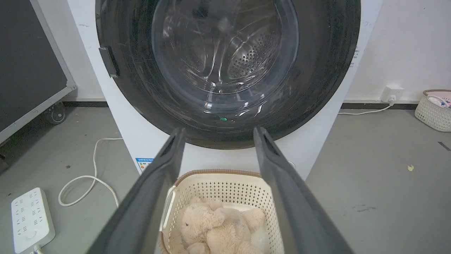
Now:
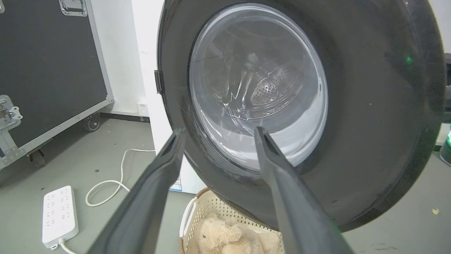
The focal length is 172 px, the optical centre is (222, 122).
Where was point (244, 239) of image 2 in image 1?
[228, 221]
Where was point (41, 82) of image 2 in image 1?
out of view
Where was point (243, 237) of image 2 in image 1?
[227, 220]
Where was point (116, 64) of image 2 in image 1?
[70, 43]
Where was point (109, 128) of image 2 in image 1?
[77, 118]
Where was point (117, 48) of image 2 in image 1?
[67, 25]
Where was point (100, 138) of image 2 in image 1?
[68, 131]
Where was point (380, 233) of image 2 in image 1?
[360, 196]
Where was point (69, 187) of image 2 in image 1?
[38, 189]
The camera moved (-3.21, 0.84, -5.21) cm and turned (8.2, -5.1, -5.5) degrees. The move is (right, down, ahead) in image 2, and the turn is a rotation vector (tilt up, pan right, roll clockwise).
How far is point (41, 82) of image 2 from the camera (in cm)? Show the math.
In image 1: out of view, so can't triangulate
Depth ≈ 73.5 cm
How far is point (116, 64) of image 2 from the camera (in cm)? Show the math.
In image 1: (70, 43)
Lens distortion: too large to triangulate
Depth ≈ 107.1 cm
